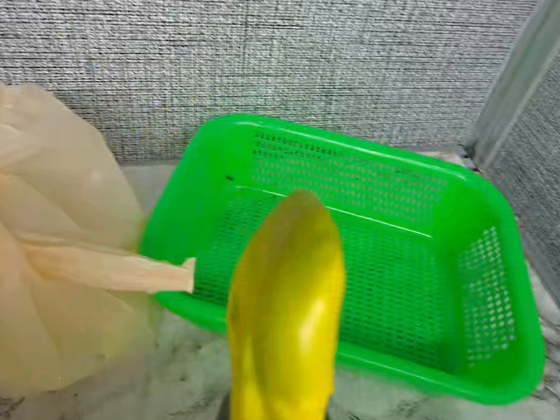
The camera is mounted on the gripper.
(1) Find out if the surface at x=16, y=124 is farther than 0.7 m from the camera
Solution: No
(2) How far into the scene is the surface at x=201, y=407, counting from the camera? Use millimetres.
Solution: I'd estimate 430 mm.
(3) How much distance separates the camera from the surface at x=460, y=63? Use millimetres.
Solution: The surface at x=460, y=63 sits about 615 mm away.
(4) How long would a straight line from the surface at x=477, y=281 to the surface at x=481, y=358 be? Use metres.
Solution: Just about 0.083 m.
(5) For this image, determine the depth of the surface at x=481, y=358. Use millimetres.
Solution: I'd estimate 460 mm.
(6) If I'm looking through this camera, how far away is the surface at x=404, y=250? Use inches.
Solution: 22.4 in from the camera.
